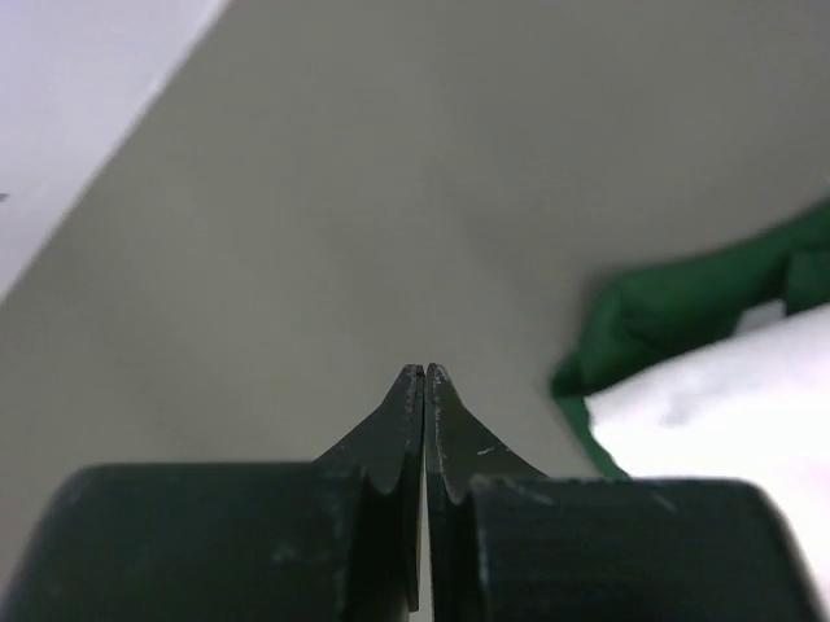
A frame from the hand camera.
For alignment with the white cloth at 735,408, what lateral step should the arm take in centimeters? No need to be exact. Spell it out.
right by eleven centimetres

